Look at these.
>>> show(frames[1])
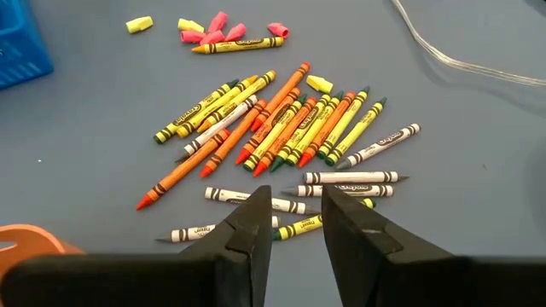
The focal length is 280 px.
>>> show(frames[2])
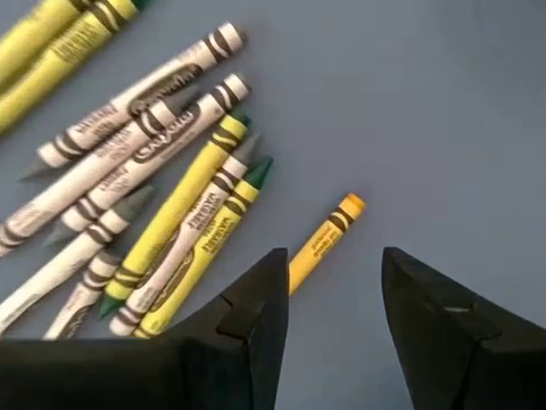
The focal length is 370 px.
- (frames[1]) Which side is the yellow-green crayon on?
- left
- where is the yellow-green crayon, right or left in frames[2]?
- left
